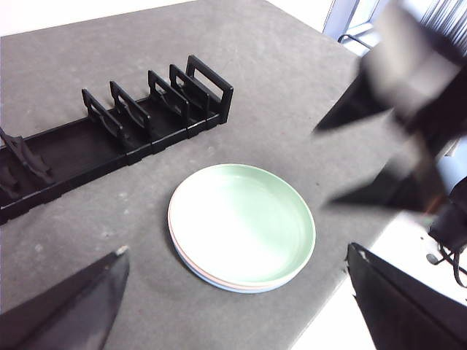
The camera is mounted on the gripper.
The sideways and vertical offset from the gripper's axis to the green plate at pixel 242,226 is 0.4 cm to the right and 17.2 cm down.
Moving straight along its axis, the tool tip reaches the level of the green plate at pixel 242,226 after 32.9 cm.
